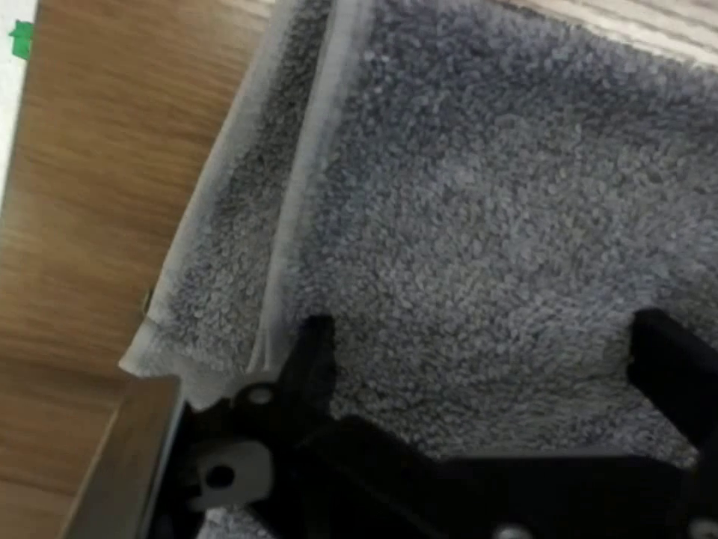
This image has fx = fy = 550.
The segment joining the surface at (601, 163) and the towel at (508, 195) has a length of 0.027 m.
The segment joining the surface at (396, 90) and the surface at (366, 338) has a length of 0.069 m.
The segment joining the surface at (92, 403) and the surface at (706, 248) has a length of 0.190 m.
